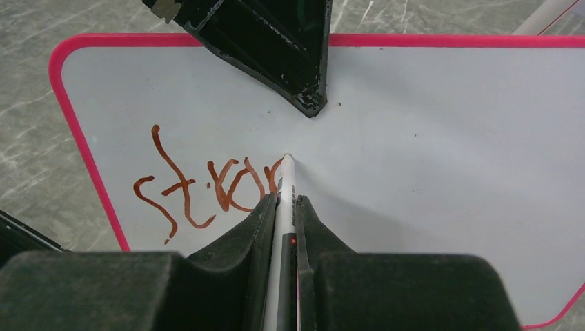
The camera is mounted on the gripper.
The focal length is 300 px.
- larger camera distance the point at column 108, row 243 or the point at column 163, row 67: The point at column 108, row 243
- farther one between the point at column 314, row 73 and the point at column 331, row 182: The point at column 331, row 182
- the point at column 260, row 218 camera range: 4.4 inches
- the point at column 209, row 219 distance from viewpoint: 8.1 inches
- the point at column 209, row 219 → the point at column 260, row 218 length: 4.2 inches
